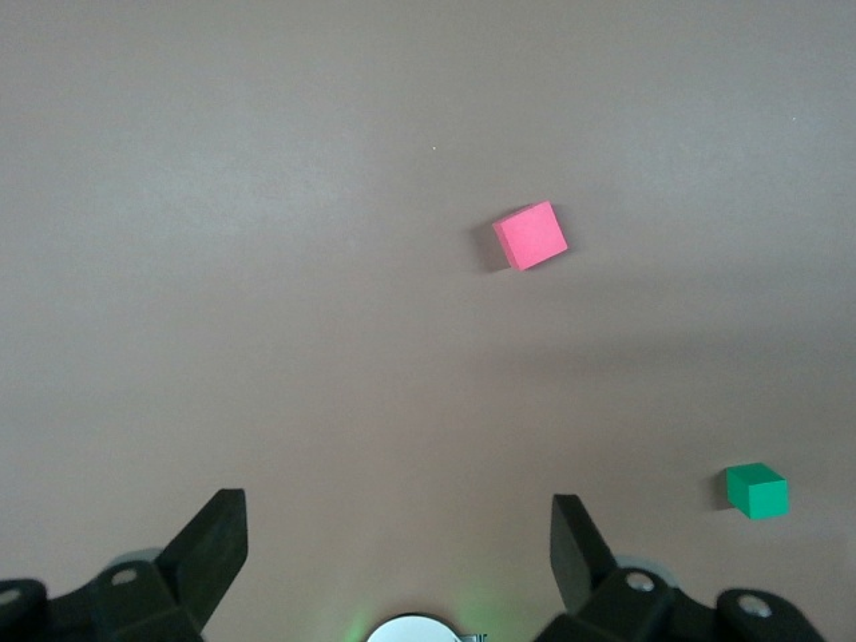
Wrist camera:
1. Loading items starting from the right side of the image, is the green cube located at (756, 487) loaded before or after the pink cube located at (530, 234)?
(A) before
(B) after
A
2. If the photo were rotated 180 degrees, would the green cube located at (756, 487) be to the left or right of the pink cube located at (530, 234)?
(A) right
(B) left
B
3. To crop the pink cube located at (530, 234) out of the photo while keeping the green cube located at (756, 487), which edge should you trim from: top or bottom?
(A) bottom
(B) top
B
